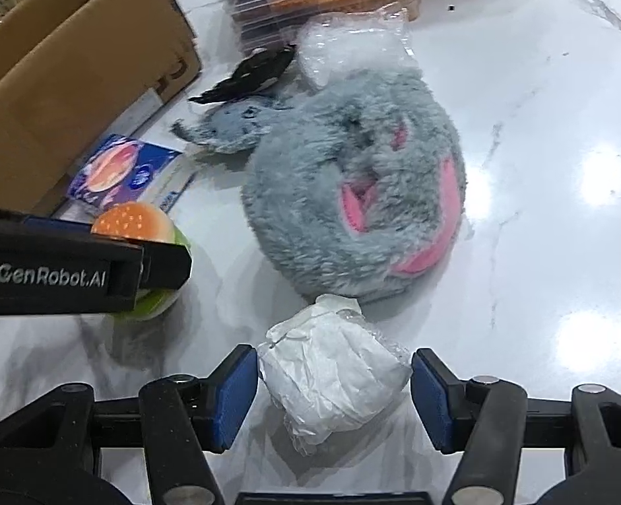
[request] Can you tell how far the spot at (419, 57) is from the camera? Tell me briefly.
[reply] Roughly 275 mm from the viewpoint.
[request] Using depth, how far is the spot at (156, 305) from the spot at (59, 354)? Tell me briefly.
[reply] That's roughly 98 mm.
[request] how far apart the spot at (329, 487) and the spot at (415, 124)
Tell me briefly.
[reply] About 133 mm apart.
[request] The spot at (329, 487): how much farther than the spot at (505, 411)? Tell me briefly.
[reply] 85 mm, approximately.
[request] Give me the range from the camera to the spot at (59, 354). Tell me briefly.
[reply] About 241 mm.
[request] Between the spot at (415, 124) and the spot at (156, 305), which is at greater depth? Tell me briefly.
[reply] I think the spot at (156, 305).
